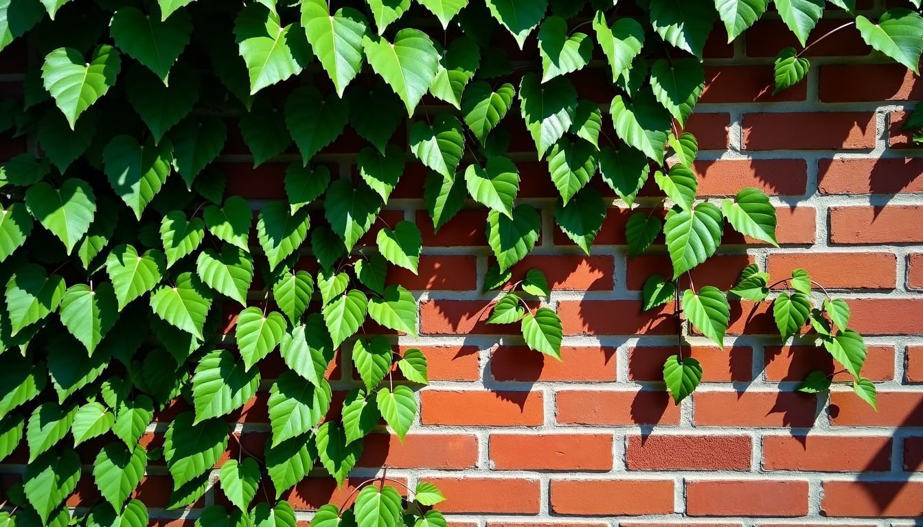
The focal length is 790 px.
* **the light green leaf at x=80, y=77 camera range:** 1.2 m
* **depth reading for the green leaf at x=404, y=63:** 1.2 m
* **the spot at pixel x=111, y=255 depth:** 1.2 m
* **the brick at x=809, y=131 z distance from camera:** 1.3 m
* **the spot at pixel x=53, y=333 z distance from camera:** 1.3 m
* **Distance (the brick at x=809, y=131, the green leaf at x=404, y=63):** 0.6 m
